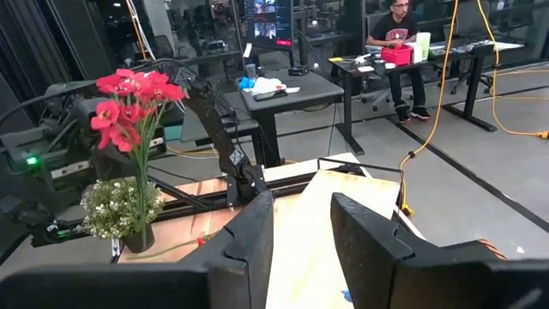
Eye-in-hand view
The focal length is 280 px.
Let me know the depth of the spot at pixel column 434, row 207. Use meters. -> 2.025 meters
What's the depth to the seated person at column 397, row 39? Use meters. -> 2.613 meters
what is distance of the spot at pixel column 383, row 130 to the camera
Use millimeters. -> 3238 millimeters
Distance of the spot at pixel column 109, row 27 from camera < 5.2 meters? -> Yes
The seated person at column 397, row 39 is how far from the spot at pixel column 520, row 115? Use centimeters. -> 177.6 centimeters
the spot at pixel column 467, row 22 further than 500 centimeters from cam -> No
